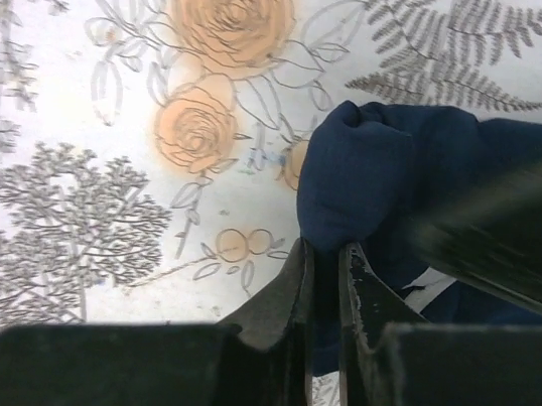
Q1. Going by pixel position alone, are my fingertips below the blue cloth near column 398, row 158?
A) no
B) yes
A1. B

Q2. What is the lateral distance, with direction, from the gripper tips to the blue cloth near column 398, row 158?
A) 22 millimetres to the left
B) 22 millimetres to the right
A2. B

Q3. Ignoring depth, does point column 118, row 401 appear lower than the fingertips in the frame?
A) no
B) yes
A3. B

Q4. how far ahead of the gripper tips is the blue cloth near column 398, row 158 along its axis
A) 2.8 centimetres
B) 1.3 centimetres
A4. B

